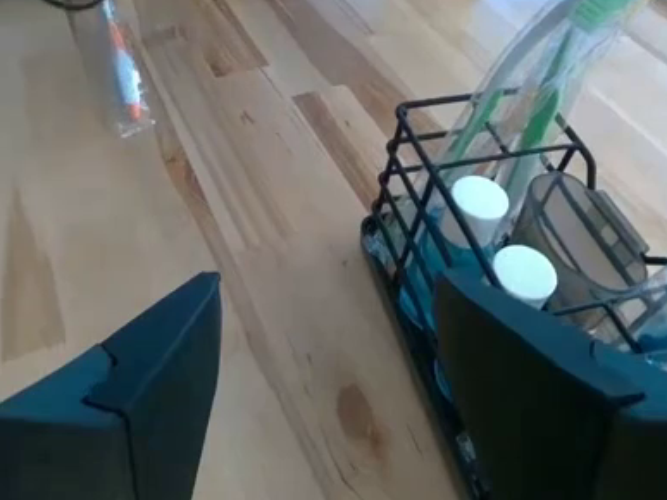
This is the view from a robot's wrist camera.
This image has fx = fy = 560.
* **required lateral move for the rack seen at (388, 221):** right
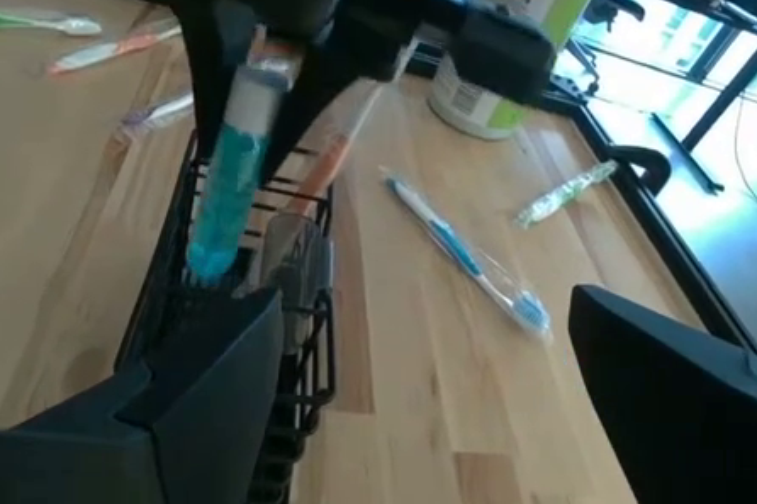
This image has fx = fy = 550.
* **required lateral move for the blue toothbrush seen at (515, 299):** right
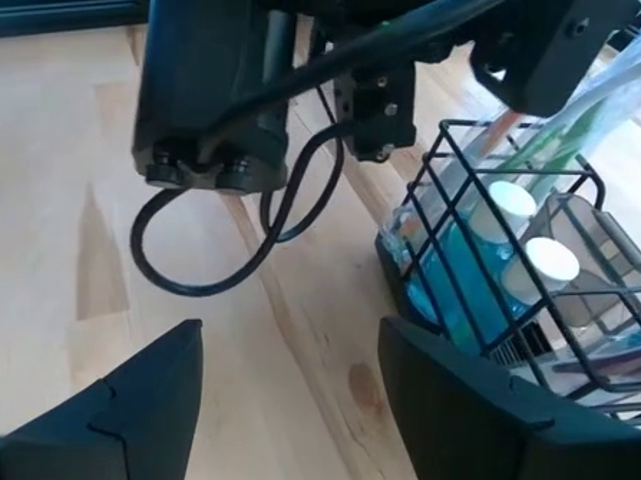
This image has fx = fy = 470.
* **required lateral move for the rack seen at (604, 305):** right
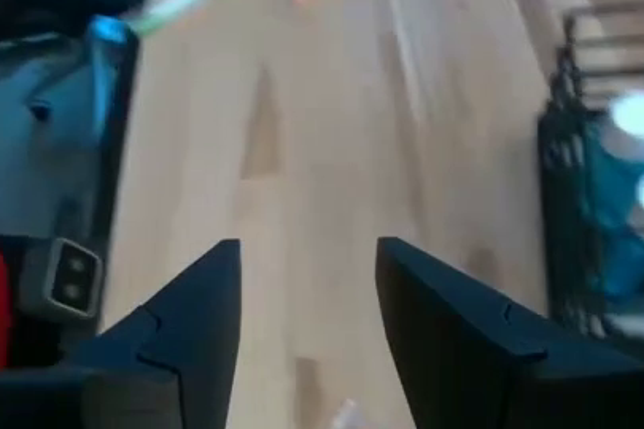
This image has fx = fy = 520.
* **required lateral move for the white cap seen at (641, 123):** right
